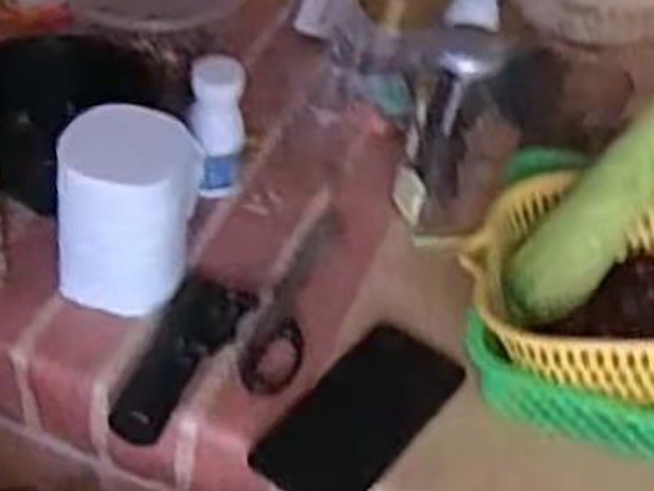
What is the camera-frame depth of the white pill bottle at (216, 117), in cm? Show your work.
Opposite edges: (216, 54), (215, 197)
Real size across the view ≈ 11.6 cm
Size in the image = √((216 - 215)² + (197 - 54)²) = 143 px
Focal length ≈ 1060 px
Distance from the camera = focal length · real size / size in the image = 1060 · 11.6 / 143 = 86.0 cm
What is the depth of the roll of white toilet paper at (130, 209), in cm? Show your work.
Opposite edges: (130, 104), (130, 317)
Real size across the view ≈ 15.0 cm
Size in the image = 317 - 104 = 213 px
Distance from the camera = focal length · real size / size in the image = 1060 · 15.0 / 213 = 74.6 cm
